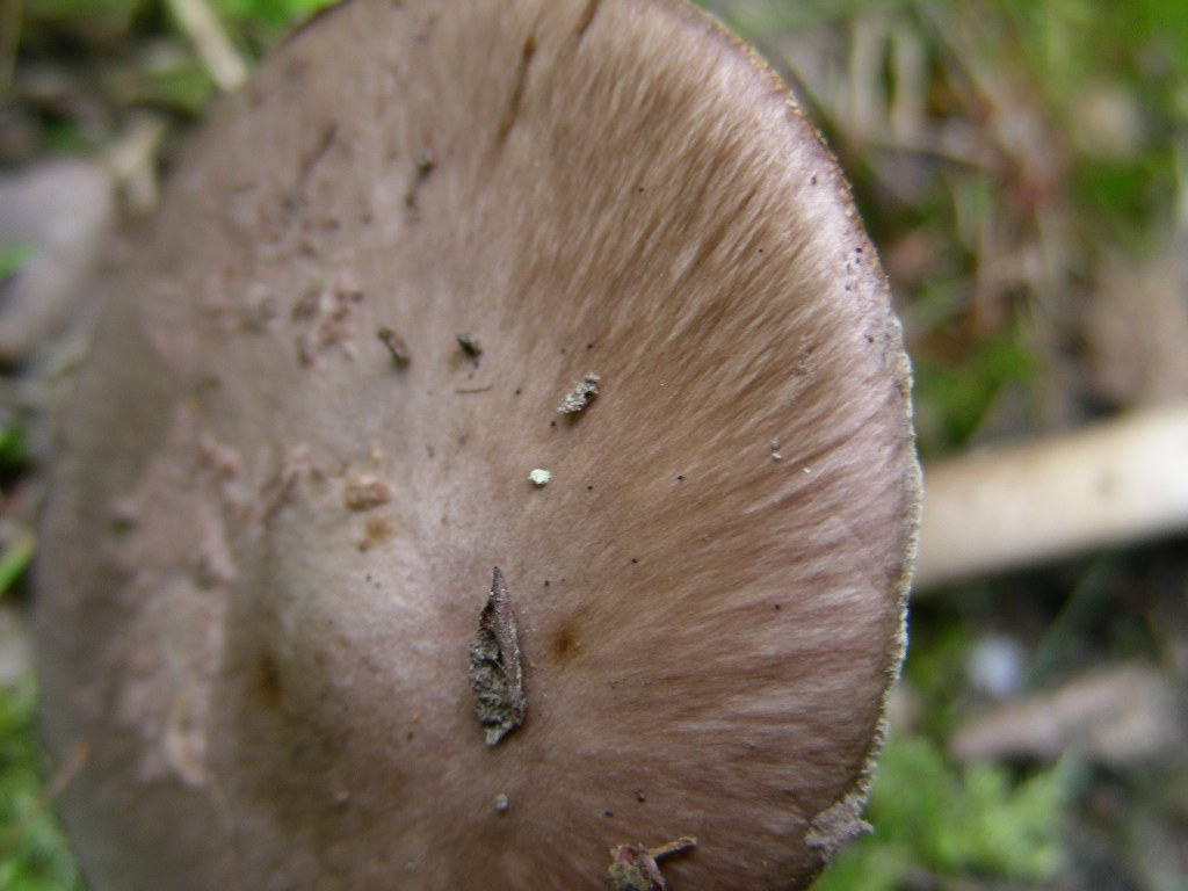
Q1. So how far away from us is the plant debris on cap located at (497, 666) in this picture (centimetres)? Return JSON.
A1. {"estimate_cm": 8.1}

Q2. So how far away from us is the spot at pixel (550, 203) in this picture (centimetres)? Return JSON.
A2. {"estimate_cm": 8.4}

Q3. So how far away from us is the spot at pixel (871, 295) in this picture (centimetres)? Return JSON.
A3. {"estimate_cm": 7.3}

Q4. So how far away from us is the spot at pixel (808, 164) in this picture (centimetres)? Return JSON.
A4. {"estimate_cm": 7.6}

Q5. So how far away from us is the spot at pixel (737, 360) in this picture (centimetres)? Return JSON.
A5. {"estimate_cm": 7.6}

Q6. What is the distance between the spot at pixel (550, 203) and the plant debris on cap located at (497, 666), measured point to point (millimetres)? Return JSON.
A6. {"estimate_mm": 32}

